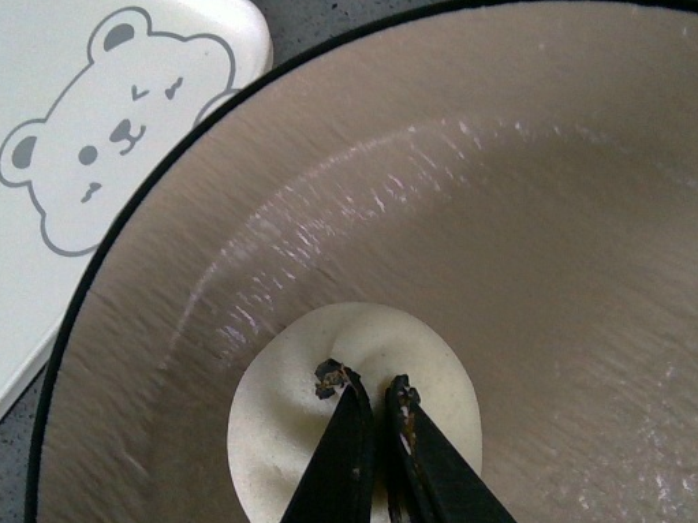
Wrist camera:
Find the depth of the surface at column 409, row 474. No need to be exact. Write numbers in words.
Seven centimetres

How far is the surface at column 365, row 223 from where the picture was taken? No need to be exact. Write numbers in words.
Sixteen centimetres

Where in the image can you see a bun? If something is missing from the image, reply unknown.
column 294, row 434

